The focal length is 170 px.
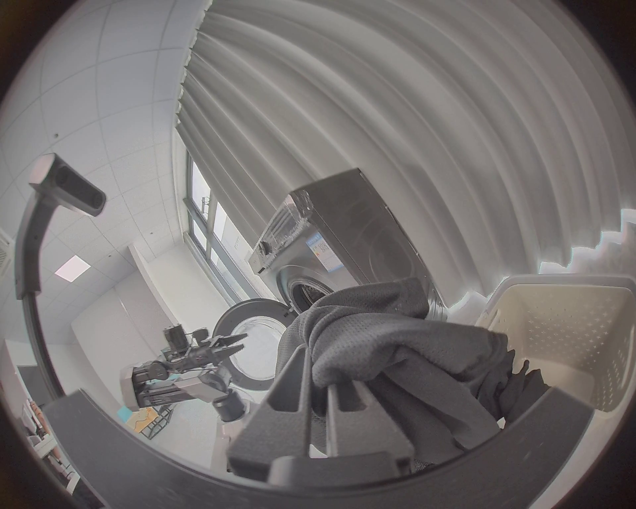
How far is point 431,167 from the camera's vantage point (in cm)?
52.1

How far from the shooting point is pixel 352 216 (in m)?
0.524

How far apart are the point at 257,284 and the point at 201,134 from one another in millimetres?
2247

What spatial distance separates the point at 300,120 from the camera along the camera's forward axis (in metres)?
0.751

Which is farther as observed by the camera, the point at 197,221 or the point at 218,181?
the point at 197,221

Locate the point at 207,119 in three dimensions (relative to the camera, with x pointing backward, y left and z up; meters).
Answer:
(-1.048, 0.929, 1.132)

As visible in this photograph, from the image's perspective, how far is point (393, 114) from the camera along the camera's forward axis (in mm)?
498

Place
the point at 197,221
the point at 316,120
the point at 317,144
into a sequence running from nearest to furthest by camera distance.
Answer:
the point at 316,120
the point at 317,144
the point at 197,221

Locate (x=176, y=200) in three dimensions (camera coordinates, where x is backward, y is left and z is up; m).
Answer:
(-2.580, 2.651, 1.010)

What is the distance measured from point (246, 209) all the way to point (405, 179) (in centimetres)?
119.8

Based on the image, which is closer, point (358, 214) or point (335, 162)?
point (358, 214)

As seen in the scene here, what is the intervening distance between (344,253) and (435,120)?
2.008 feet

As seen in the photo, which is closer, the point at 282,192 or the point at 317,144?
the point at 317,144

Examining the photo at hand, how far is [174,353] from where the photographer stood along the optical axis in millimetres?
319

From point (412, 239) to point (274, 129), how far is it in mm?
980

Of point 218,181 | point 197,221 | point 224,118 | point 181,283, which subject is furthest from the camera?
point 181,283

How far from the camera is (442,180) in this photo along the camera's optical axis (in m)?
0.524

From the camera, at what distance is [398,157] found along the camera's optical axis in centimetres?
61.3

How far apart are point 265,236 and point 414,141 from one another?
653 millimetres

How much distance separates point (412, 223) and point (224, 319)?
935mm

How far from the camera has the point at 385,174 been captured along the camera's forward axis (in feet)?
2.154

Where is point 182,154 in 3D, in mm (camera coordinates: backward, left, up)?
(-1917, 2023, 1490)

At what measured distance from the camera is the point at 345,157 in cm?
72.3
